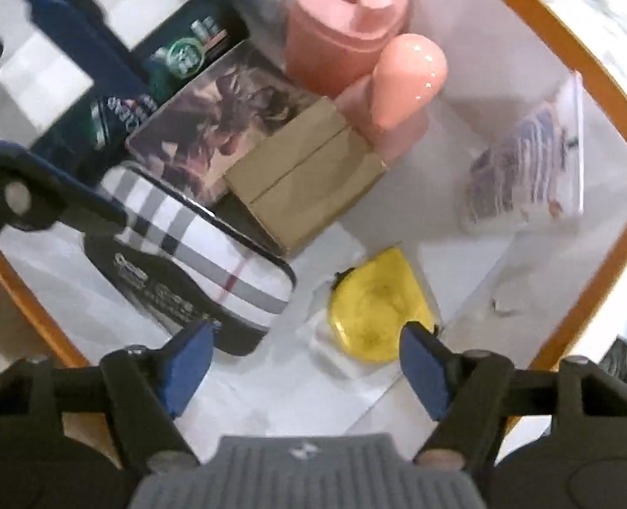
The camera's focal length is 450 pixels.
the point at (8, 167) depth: 7.8 cm
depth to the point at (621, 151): 16.8 cm
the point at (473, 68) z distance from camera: 20.7 cm
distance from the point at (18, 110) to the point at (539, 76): 27.1 cm
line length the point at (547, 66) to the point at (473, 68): 4.6 cm
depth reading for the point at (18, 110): 21.0 cm
